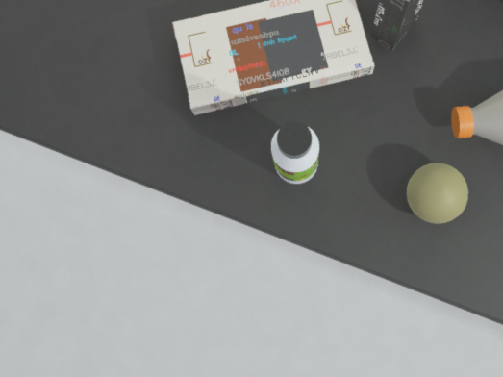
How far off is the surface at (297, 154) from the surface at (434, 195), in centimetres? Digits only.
13.3
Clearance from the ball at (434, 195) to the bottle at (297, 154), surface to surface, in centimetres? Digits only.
8.8
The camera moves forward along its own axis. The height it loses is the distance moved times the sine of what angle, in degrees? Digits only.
79
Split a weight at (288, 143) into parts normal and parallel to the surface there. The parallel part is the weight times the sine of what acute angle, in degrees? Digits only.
0
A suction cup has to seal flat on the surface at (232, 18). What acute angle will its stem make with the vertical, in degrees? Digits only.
0
